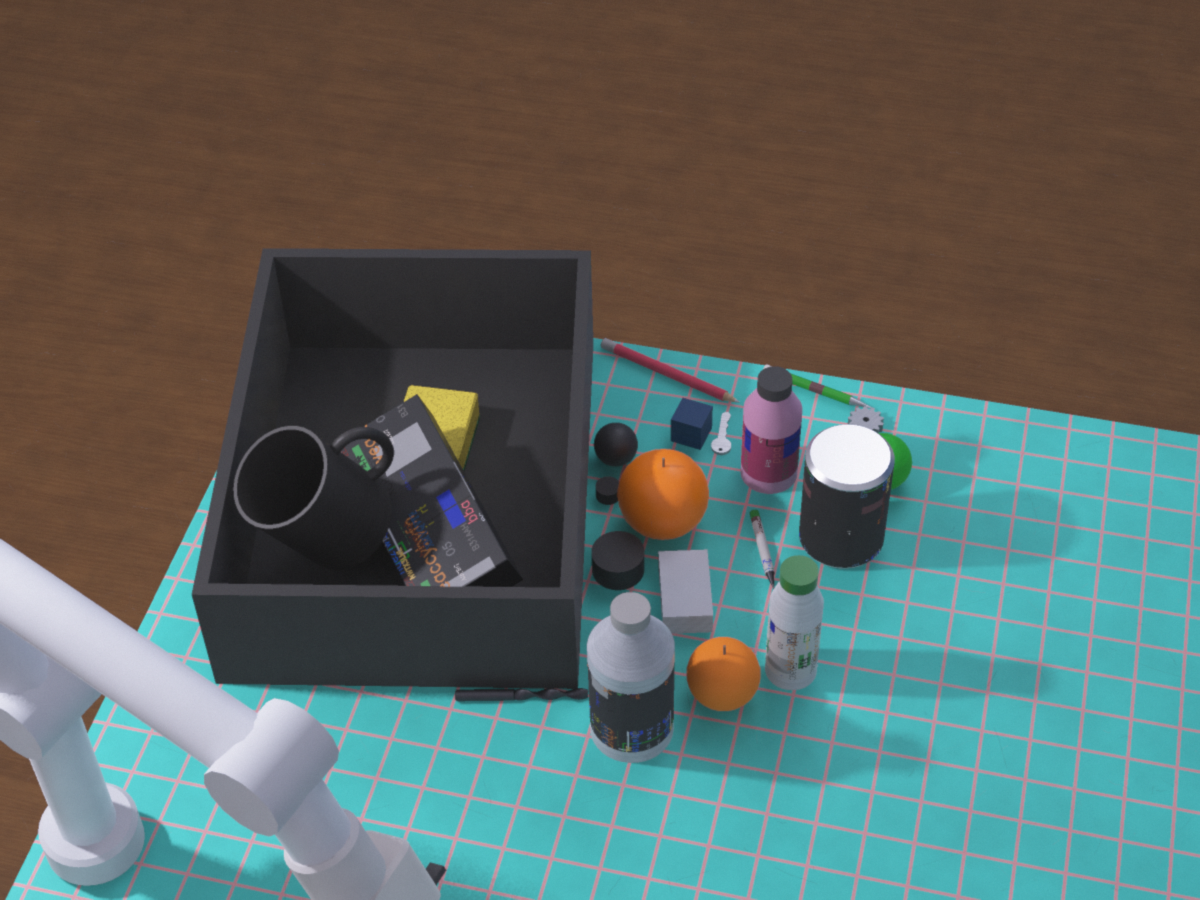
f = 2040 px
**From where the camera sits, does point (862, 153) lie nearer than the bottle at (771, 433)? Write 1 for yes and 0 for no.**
0

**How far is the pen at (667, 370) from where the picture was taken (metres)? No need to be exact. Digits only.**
1.9

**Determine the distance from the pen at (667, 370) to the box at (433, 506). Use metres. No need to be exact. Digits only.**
0.3

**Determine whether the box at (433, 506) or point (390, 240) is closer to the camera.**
box at (433, 506)

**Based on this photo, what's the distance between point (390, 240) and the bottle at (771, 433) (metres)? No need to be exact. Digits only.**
1.4

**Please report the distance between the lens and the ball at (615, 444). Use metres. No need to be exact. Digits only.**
1.8

